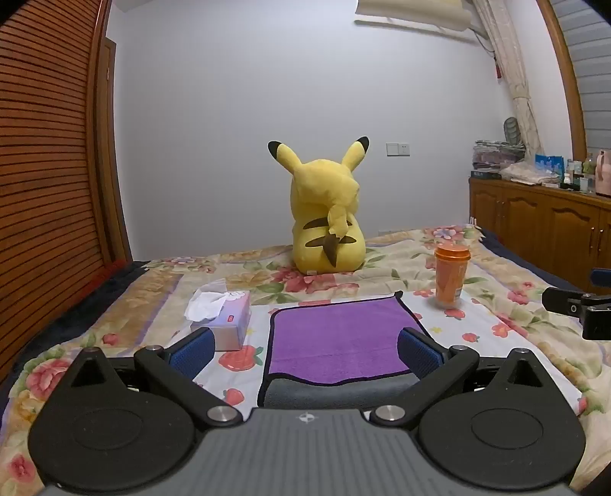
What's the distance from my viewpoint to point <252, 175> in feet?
5.9 feet.
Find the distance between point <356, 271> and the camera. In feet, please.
2.9 feet.
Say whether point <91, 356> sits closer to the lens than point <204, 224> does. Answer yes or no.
Yes.
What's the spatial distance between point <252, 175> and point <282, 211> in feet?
1.0 feet.
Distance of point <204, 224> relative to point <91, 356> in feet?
6.3 feet.
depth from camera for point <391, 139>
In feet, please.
5.8 feet.
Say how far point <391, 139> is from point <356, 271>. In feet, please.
4.4 feet.
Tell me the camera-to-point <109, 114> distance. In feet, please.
4.7 feet.
